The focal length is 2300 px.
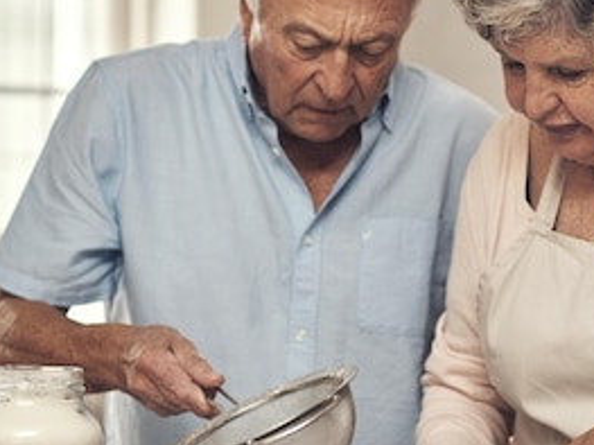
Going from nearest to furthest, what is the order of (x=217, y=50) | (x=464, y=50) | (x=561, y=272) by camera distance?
(x=561, y=272) → (x=217, y=50) → (x=464, y=50)

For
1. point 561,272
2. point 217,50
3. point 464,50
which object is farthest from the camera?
point 464,50

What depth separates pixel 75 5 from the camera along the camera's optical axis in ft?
16.6

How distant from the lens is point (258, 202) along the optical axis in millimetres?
2657

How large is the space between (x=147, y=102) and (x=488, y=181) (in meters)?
0.47

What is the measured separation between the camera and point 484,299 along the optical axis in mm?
2361

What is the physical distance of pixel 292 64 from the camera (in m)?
2.51

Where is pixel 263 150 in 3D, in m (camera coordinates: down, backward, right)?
(-0.08, -2.66, -0.04)

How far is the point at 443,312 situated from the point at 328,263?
14 centimetres

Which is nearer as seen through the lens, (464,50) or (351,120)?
(351,120)

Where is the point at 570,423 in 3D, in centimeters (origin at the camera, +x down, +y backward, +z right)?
(20, -231, 27)

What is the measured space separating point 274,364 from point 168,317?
14 centimetres

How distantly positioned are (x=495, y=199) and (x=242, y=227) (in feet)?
1.21

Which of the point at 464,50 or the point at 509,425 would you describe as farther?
the point at 464,50

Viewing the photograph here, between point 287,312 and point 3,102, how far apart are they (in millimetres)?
2457

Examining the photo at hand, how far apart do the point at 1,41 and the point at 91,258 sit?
7.85ft

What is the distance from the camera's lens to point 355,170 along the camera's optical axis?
265 cm

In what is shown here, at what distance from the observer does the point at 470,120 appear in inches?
108

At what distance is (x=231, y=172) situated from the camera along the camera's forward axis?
8.76ft

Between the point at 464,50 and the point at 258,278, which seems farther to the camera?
the point at 464,50

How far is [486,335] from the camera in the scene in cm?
235

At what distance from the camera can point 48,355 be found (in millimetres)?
2537

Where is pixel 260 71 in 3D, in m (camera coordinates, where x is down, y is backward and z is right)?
(-0.17, -2.62, -0.04)
